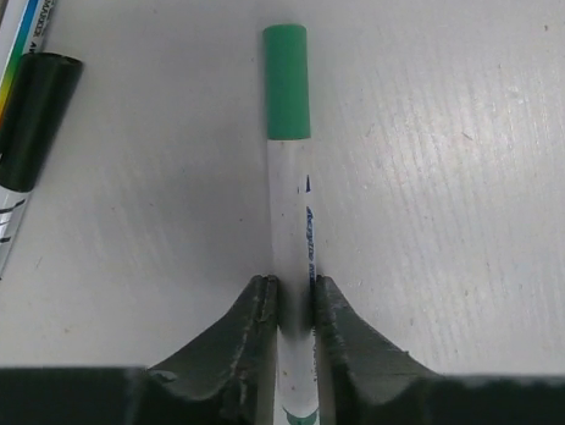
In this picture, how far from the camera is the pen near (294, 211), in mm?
140 mm.

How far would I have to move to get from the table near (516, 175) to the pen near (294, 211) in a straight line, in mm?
67 mm.

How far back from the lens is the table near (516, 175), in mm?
141 mm.

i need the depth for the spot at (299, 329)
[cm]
14.5 cm.

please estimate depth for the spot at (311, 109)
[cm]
14.1 cm.

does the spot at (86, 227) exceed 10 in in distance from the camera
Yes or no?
No.

